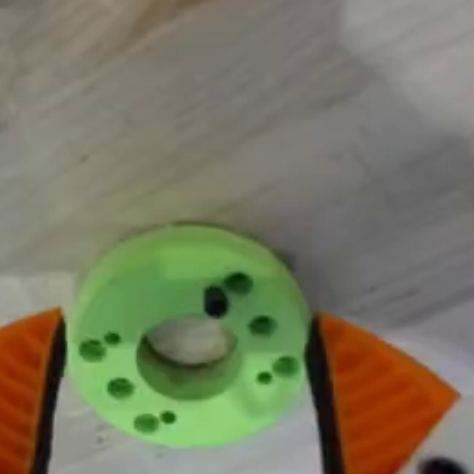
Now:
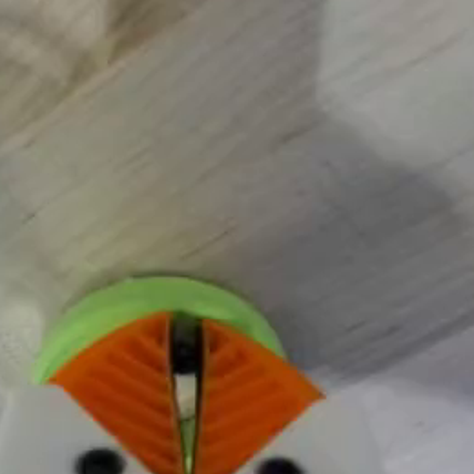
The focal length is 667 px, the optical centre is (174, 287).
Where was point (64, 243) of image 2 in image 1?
[113, 186]
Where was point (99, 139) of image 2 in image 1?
[155, 89]
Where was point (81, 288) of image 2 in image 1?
[123, 231]
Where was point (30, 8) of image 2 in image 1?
out of view
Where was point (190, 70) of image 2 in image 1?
[248, 29]
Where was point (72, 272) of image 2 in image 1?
[116, 215]
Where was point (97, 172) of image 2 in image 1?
[150, 121]
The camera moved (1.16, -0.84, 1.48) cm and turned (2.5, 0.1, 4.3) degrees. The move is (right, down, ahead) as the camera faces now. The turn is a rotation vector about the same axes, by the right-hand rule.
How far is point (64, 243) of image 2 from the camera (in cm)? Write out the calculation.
Same point in image 1: (113, 186)
Lens distortion: small
With the camera's turn undone = (113, 186) rotated by (-2.5, -0.1, -4.3) degrees = (106, 220)
Parallax in x = 106 − 64 = 42 px
Pixels from centre = 106 − 174 = -68 px
Depth = (focal length × move right − pixels from centre × move ahead) / parallax = (667 × 1.16 − (-68) × 1.48) / 42 = (773.72 − (-100.64)) / 42 = 874.36 / 42 = 20.8 cm
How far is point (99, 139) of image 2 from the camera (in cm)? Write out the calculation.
Same point in image 1: (155, 89)
Lens distortion: small
With the camera's turn undone = (155, 89) rotated by (-2.5, -0.1, -4.3) degrees = (141, 122)
Parallax in x = 141 − 99 = 42 px
Pixels from centre = 141 − 174 = -33 px
Depth = (focal length × move right − pixels from centre × move ahead) / parallax = (667 × 1.16 − (-33) × 1.48) / 42 = (773.72 − (-48.84)) / 42 = 822.56 / 42 = 19.6 cm
